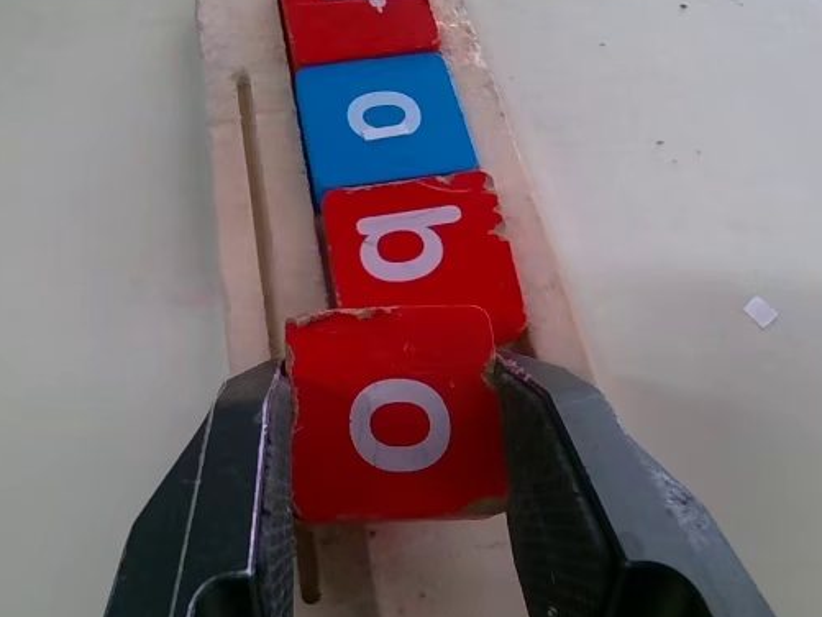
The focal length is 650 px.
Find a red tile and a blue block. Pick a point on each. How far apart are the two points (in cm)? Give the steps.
Red tile: pixel (348, 10), depth ≈ 13.4 cm
Blue block: pixel (399, 133), depth ≈ 12.1 cm
Difference across the image ≈ 3.2 cm
Depth difference = 13.4 - 12.1 = 1.3 cm
Distance = √(difference across the image² + depth difference²) = √(3.2² + 1.3²) = 3.5 cm
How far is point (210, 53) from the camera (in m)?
0.14
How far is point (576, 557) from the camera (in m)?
0.06
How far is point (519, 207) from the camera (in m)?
0.12
